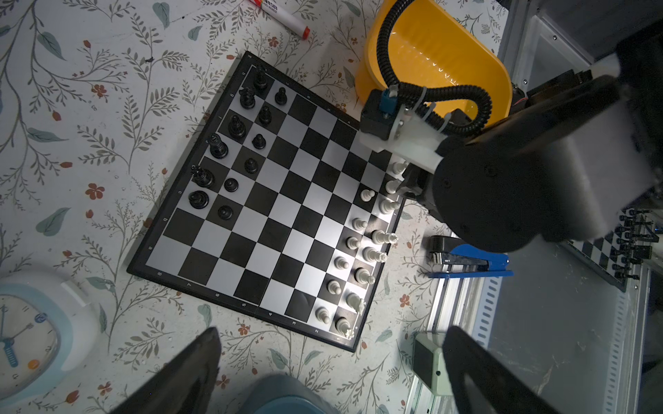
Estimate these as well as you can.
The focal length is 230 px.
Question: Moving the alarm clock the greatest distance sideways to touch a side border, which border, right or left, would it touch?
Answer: right

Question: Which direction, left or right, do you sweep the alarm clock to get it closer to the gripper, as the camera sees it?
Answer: right

